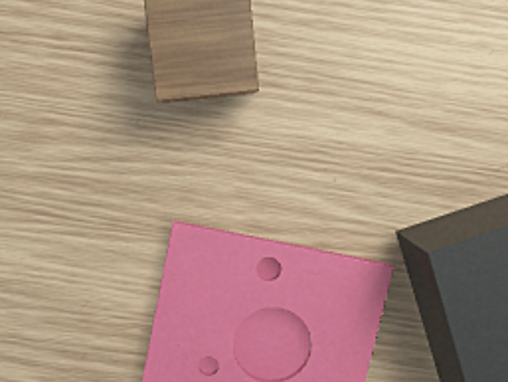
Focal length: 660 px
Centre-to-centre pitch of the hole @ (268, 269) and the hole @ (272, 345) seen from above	4.9 cm
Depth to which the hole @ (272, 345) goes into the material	0.6 cm
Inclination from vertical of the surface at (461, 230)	1 deg
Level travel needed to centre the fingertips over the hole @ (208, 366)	7.9 cm
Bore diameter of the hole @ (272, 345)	5.0 cm
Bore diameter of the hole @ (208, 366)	1.3 cm
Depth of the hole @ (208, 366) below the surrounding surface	0.5 cm
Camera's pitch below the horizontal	83 deg
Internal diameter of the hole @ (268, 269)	1.5 cm
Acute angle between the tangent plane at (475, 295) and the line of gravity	90 deg
